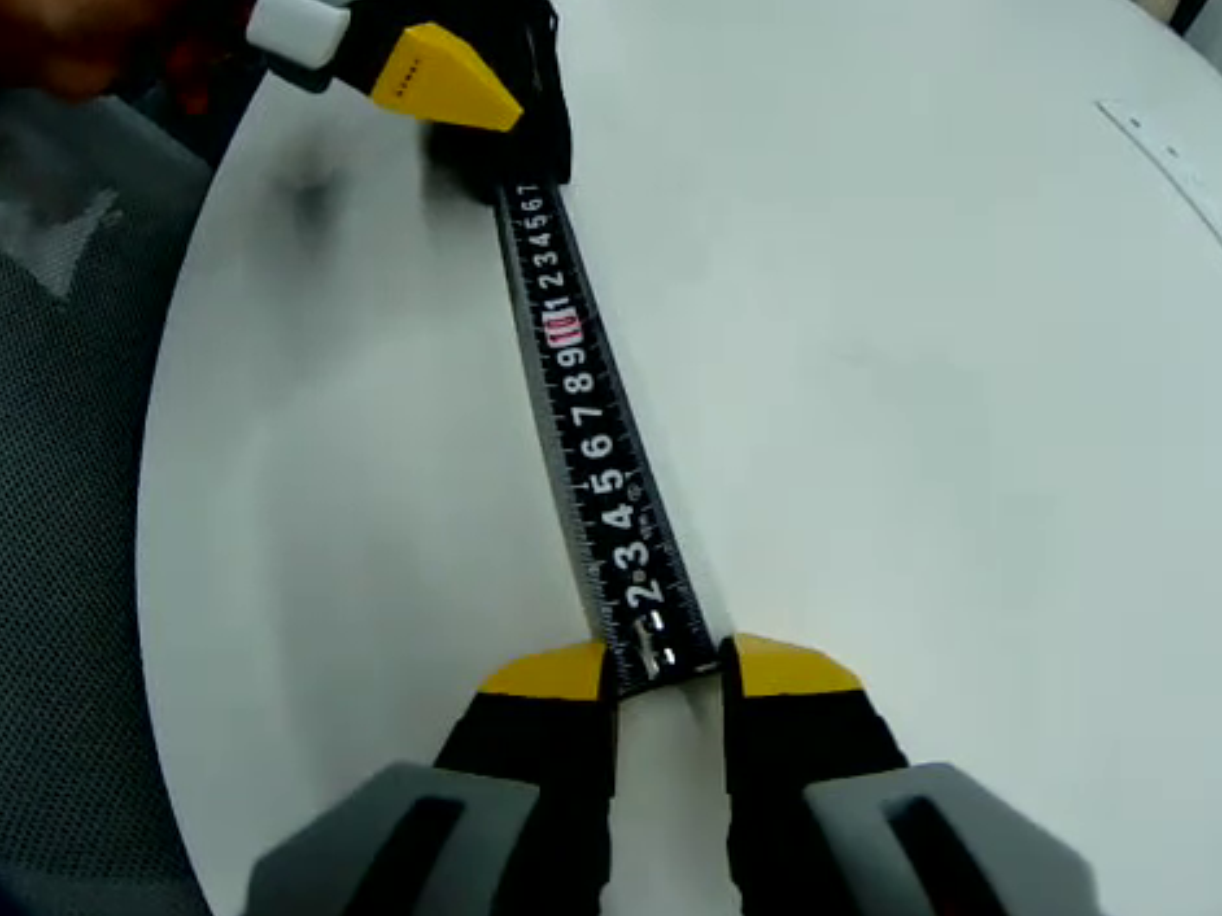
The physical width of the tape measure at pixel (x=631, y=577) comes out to 2.5 cm.
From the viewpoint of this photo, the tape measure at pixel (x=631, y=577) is 12.1 cm away.
